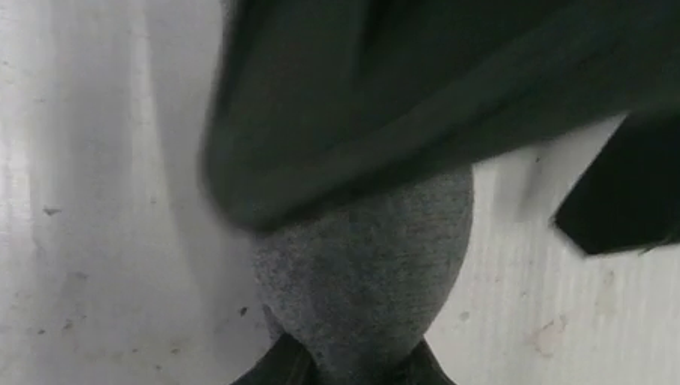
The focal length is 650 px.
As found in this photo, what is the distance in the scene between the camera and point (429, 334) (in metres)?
0.16

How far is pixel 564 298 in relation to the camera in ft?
0.57

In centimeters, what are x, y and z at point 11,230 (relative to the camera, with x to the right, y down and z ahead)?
(-6.4, 0.8, 13.1)

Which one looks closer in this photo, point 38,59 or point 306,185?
point 306,185

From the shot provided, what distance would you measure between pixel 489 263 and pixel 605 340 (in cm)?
4.8

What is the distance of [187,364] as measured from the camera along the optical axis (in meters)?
0.14

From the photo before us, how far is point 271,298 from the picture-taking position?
0.12 meters

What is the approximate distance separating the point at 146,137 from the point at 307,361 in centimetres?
5.9

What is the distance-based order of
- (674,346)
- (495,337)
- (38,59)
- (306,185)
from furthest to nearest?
(674,346)
(495,337)
(38,59)
(306,185)

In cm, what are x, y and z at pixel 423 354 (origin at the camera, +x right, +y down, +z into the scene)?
(1.5, 2.9, 11.4)

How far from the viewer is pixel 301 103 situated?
74mm

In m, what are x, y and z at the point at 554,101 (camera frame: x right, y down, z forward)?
(0.016, -0.007, 0.049)

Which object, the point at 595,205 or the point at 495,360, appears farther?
the point at 495,360

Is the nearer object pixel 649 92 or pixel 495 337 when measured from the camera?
pixel 649 92

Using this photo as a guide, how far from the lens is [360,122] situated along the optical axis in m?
0.07

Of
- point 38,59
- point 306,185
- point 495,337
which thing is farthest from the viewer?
point 495,337

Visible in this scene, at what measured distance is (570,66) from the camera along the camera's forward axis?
4.8cm

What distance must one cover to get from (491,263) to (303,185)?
0.10 m

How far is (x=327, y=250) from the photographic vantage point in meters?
0.11

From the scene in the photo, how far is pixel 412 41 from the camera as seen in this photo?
61 mm

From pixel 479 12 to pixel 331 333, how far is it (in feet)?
0.23

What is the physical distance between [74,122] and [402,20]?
3.59 inches

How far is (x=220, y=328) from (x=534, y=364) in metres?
0.09
